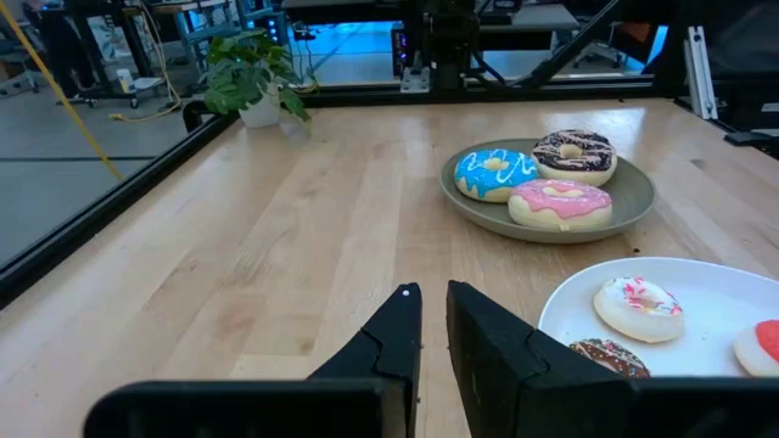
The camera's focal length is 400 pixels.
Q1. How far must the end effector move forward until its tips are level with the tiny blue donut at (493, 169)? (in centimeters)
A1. About 29.0 cm, forward only.

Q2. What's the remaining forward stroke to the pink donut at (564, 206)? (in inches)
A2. The pink donut at (564, 206): 8.0 in.

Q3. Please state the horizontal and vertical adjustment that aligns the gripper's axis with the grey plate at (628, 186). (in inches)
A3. The in-plane displacement from the gripper axis to the grey plate at (628, 186) amounts to 8.5 in right and 1.6 in down.

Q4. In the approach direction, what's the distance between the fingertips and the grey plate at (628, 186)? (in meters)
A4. That'd be 0.269 m.

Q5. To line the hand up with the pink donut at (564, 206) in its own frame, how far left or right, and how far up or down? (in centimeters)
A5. To center the pink donut at (564, 206) on the tool axis, the gripper moves 12.6 cm right and 4.0 cm down.

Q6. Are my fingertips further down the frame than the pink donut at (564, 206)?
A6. Yes.

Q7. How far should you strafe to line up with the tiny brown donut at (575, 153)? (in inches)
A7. That's 6.8 in right.

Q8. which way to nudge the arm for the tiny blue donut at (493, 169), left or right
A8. For the tiny blue donut at (493, 169), it's right.

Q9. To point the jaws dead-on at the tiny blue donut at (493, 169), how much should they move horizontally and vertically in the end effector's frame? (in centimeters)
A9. Move the gripper 8.9 cm right and 2.9 cm down.

